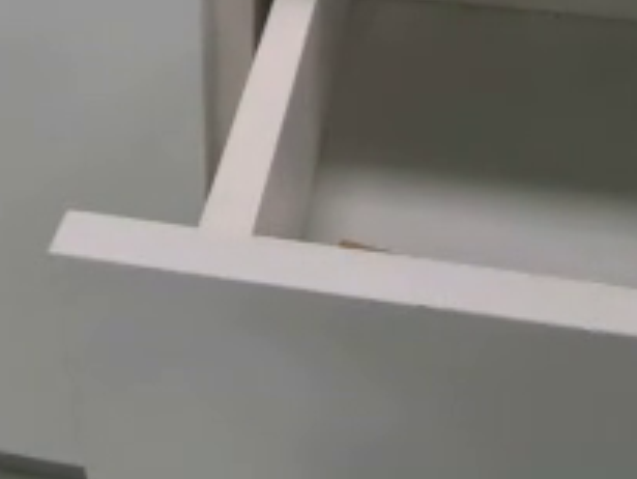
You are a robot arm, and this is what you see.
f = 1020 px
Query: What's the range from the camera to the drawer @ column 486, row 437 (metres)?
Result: 0.299
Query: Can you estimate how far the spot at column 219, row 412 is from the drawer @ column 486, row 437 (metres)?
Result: 0.079
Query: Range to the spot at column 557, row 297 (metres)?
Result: 0.271
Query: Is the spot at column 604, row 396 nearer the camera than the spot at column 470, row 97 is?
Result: yes
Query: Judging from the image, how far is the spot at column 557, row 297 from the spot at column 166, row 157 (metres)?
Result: 0.275
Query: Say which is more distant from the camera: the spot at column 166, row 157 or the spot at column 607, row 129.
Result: spot at column 607, row 129
